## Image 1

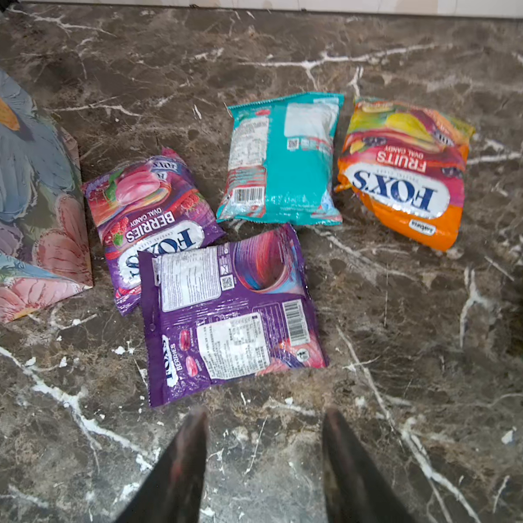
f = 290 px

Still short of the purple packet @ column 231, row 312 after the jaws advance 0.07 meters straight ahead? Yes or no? yes
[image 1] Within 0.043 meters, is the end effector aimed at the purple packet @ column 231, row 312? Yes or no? no
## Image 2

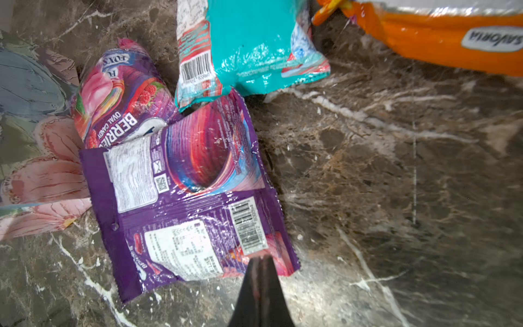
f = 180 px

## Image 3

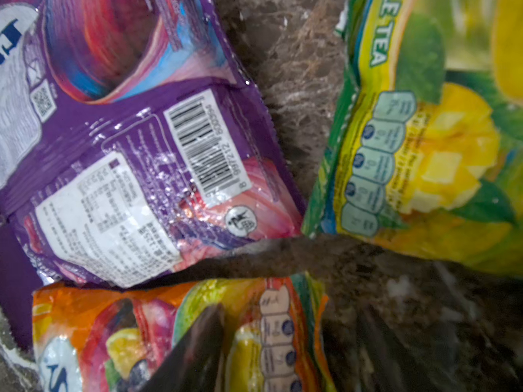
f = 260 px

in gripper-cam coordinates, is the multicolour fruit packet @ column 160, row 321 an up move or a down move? Down, as the camera sees it.
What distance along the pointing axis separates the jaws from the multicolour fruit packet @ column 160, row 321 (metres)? Looks like 0.006 meters.
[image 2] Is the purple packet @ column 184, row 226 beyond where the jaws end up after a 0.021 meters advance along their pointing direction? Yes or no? yes
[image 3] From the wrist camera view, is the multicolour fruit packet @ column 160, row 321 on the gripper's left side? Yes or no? yes
